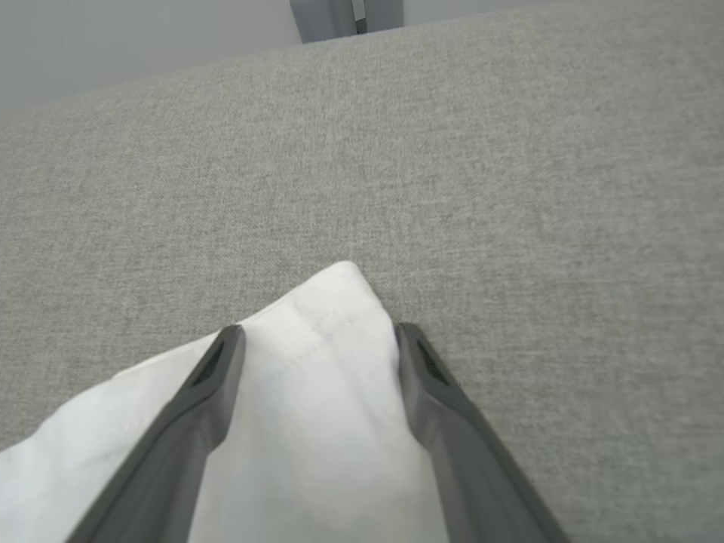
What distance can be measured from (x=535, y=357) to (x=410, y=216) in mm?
62

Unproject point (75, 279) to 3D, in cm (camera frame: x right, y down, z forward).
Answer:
(-12.1, 0.3, 14.2)

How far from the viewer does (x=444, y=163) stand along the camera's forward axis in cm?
14.9

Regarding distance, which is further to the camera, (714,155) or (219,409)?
(714,155)

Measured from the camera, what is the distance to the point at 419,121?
0.157 m

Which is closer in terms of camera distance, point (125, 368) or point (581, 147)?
point (125, 368)

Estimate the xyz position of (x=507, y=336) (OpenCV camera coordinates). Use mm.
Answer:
(44, 20, 119)

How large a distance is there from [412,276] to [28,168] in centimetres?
21.0

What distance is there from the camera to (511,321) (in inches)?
4.77

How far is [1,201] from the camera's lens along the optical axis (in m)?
0.169

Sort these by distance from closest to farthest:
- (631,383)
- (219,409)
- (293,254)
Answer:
(219,409), (631,383), (293,254)

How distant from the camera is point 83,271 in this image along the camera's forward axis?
5.66 inches

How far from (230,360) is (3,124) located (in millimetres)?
242

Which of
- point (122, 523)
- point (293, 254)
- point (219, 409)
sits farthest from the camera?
point (293, 254)

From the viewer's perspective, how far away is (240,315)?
12.9 cm

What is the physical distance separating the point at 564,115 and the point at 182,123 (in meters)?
0.165

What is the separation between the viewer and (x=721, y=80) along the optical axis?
140mm

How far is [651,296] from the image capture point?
12.2 centimetres

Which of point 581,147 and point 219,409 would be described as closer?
point 219,409

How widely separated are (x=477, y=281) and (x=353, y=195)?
56 millimetres

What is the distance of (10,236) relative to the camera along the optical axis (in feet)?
0.515

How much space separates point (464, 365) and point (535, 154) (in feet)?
0.277

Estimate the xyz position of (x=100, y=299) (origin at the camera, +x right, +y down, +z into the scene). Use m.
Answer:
(-0.105, 0.012, 0.137)
